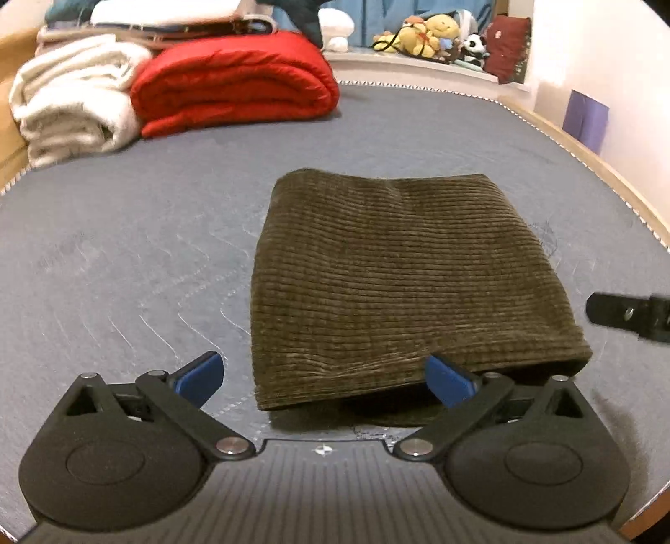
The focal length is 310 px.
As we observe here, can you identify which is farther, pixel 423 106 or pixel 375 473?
pixel 423 106

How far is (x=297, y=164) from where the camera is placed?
1.953ft

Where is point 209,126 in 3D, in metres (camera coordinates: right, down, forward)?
(-0.346, -0.461, 0.802)

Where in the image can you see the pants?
(413, 288)

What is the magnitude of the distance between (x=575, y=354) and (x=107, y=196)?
821 millimetres

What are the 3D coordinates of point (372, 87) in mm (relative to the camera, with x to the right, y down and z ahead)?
(191, -812, 1119)

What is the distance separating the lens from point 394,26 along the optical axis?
133.2cm

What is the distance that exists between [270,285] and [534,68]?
161.2 centimetres

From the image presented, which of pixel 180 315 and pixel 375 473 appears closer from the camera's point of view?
pixel 375 473

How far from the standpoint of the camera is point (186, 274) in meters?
0.387

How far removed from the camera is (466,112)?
3.055 ft

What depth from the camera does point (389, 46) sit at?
3.923ft

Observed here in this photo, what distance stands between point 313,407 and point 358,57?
132.8 cm

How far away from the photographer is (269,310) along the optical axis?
0.243 meters

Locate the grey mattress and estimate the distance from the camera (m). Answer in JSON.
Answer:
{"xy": [125, 260], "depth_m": 0.410}

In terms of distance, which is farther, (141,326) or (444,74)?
(444,74)

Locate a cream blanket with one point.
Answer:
(71, 100)

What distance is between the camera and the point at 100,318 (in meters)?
0.335

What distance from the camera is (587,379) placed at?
25.6 centimetres

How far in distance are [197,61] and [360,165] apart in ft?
1.714
